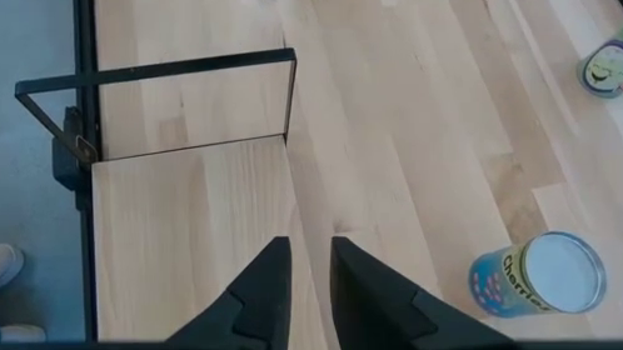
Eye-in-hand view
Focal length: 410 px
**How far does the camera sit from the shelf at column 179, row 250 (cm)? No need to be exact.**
I'd estimate 37 centimeters.

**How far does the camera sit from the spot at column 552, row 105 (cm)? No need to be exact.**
I'd estimate 53 centimeters.

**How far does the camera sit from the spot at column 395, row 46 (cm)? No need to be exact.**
I'd estimate 54 centimeters.

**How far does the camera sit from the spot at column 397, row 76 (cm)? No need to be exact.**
I'd estimate 52 centimeters.

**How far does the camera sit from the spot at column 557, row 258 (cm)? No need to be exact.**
I'd estimate 35 centimeters.

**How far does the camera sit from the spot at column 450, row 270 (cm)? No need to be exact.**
I'd estimate 44 centimeters.

